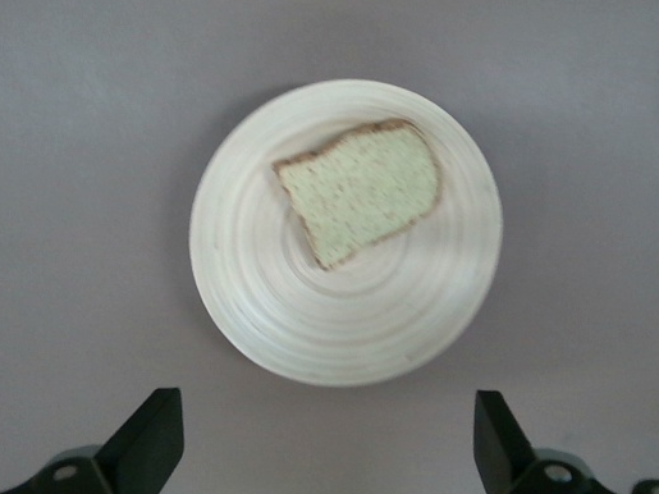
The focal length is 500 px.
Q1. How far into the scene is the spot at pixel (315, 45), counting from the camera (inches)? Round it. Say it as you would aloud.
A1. eighteen inches

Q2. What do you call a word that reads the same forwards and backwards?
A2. A word that reads the same in both directions is called a palindrome.

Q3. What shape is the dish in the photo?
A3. The dish is round.

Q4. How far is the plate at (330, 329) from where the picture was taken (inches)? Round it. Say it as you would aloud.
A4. twenty inches

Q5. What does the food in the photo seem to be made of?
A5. Bread with a brown crust

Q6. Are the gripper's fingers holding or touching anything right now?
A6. No, the gripper's fingers are open and aren't holding or touching anything.

